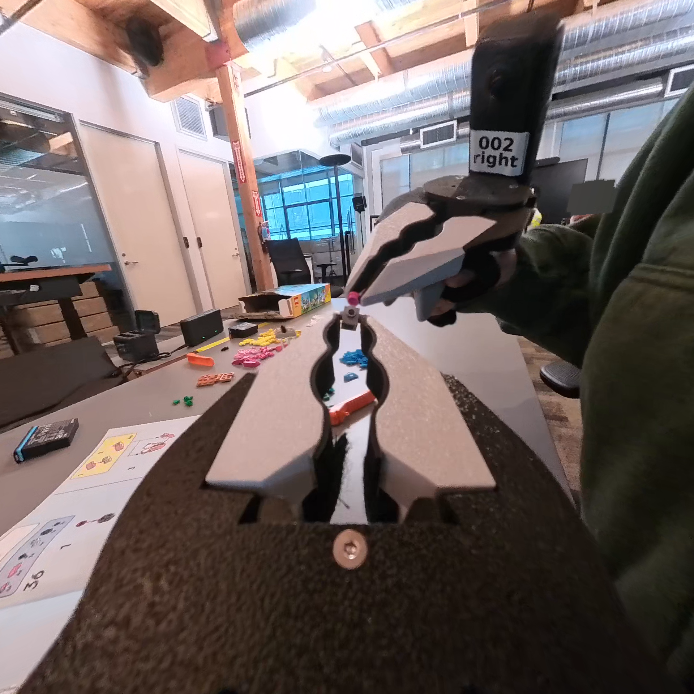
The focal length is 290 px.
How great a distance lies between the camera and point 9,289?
1.31 m

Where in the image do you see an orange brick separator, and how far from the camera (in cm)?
(351, 405), 32.5 cm

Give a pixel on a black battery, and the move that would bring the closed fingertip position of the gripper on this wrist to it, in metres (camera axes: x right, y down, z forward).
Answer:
[45,439], offset (-0.319, 0.113, 0.156)

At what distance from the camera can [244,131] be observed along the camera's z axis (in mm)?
3445

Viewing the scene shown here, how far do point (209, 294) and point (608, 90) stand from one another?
661.0cm

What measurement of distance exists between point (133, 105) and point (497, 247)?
16.956ft

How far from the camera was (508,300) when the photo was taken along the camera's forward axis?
0.26m

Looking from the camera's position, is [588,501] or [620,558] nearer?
[620,558]

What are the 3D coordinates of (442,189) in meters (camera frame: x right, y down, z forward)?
(0.070, -0.115, 0.213)

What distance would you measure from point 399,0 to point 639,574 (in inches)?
135.15

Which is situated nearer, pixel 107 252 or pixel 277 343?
pixel 277 343

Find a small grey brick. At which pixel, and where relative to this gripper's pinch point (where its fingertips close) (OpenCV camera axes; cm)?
(350, 317), offset (0.1, 0.0, -0.7)

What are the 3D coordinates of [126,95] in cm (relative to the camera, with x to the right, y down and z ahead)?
(-261.6, -298.9, 345.7)

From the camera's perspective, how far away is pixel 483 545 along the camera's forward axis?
0.165 feet

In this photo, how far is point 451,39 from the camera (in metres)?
3.80

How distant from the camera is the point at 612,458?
13.8cm

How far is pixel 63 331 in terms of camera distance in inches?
122.80

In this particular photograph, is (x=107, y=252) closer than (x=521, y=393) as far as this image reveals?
No

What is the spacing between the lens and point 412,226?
0.625 feet

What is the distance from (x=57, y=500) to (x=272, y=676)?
0.31m
